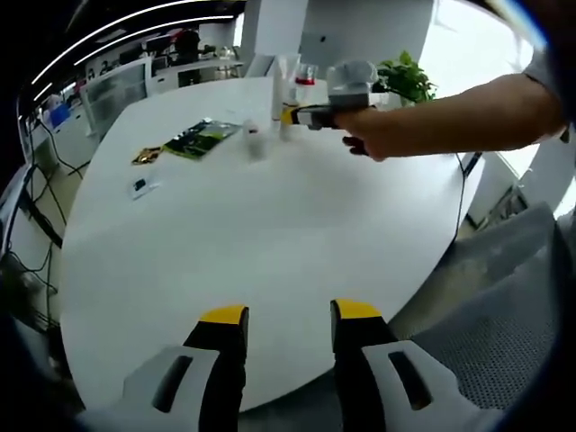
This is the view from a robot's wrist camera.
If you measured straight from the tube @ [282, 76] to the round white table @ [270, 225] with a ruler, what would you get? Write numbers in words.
Twenty-nine centimetres.
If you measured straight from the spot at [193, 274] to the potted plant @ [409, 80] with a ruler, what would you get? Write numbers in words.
One hundred fourteen centimetres.
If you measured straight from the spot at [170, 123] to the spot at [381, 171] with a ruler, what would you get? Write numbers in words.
Fifty-four centimetres.
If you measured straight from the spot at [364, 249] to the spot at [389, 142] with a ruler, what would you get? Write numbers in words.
Fourteen centimetres.
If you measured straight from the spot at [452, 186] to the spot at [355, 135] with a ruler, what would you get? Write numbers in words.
Forty-one centimetres.
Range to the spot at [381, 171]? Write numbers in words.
Thirty-six centimetres.
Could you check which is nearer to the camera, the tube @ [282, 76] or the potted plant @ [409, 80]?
The tube.
